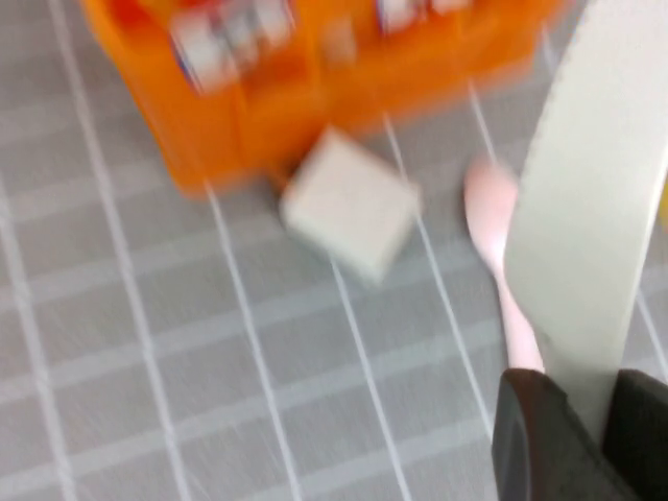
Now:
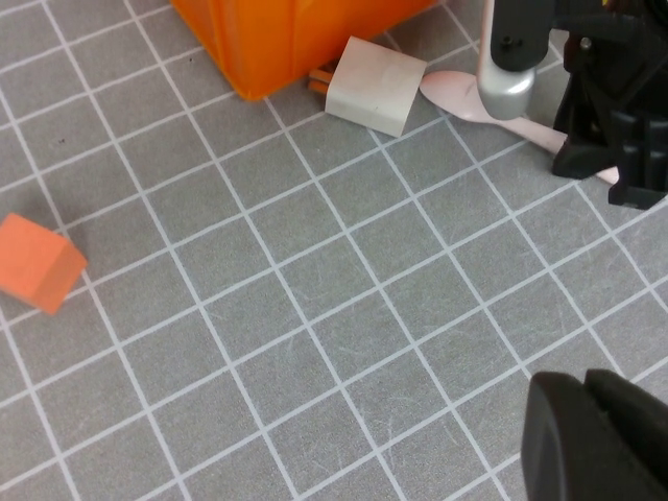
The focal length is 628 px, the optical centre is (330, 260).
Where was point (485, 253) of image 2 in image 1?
[441, 463]
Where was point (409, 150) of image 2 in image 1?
[379, 308]
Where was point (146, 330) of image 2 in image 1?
out of view
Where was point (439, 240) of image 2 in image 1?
[389, 434]
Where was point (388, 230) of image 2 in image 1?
[329, 406]
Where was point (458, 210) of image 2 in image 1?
[422, 397]
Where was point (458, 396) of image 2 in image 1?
out of view
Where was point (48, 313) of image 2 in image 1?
out of view
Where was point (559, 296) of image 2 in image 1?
out of view
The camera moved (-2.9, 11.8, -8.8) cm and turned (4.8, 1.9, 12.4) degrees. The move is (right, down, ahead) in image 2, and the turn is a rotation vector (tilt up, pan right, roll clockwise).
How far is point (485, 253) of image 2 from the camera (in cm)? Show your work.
In image 1: (441, 463)
Lens distortion: small
Without the rotation = (441, 463) rotated by (-4.8, -1.9, -12.4) degrees = (470, 493)
Disparity in y = 493 − 253 = 240 px
Pixels from centre = 493 − 260 = 233 px
Depth = (focal length × move down − pixels from centre × move ahead) ÷ disparity = (628 × 11.8 − 233 × (-8.8)) ÷ 240 = (7410.4 − (-2050.4)) ÷ 240 = 9460.8 ÷ 240 = 39.4 cm
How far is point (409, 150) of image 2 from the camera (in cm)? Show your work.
In image 1: (379, 308)
Lens distortion: small
Without the rotation = (379, 308) rotated by (-4.8, -1.9, -12.4) degrees = (374, 351)
Disparity in y = 351 − 150 = 201 px
Pixels from centre = 351 − 260 = 91 px
Depth = (focal length × move down − pixels from centre × move ahead) ÷ disparity = (628 × 11.8 − 91 × (-8.8)) ÷ 201 = (7410.4 − (-800.8)) ÷ 201 = 8211.2 ÷ 201 = 40.9 cm
